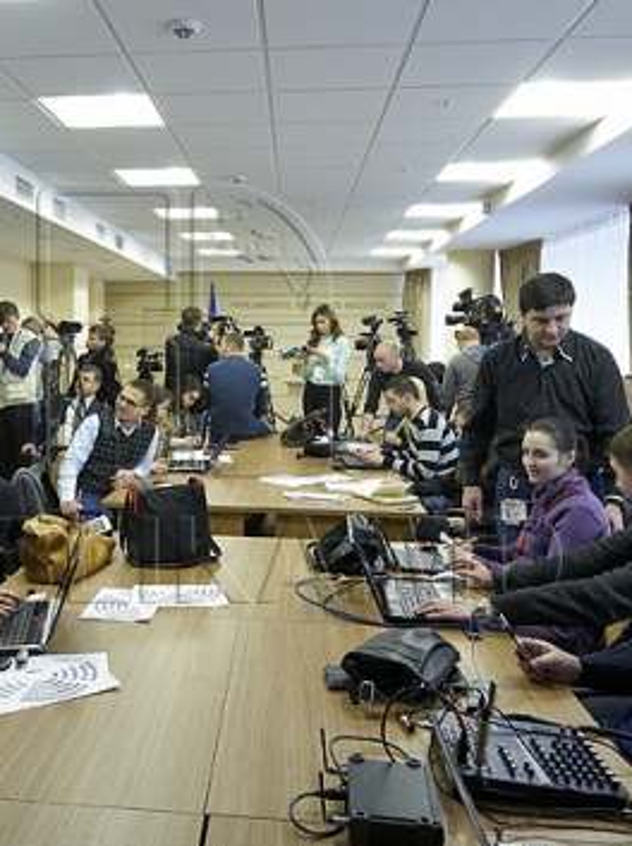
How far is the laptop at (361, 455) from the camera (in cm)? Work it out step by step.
Endpoints: (332, 455), (385, 457)
True span ≈ 30.4 cm
Span in pixels = √((385 - 332)² + (457 - 455)²) = 53 px
Focal length ≈ 930 px
Distance from the camera = focal length · true span / span in pixels = 930 · 30.4 / 53 = 533.4 cm
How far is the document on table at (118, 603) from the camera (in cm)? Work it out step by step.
Endpoints: (87, 604), (157, 608)
True span ≈ 18.2 cm
Span in pixels = √((157 - 87)² + (608 - 604)²) = 70 px
Distance from the camera = focal length · true span / span in pixels = 930 · 18.2 / 70 = 241.8 cm
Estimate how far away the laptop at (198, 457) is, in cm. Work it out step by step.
Endpoints: (163, 458), (226, 461)
True span ≈ 35.6 cm
Span in pixels = √((226 - 163)² + (461 - 458)²) = 63 px
Distance from the camera = focal length · true span / span in pixels = 930 · 35.6 / 63 = 525.5 cm
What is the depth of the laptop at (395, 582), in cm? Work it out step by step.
Endpoints: (347, 516), (459, 596)
True span ≈ 37.5 cm
Span in pixels = √((459 - 347)² + (596 - 516)²) = 138 px
Distance from the camera = focal length · true span / span in pixels = 930 · 37.5 / 138 = 252.7 cm
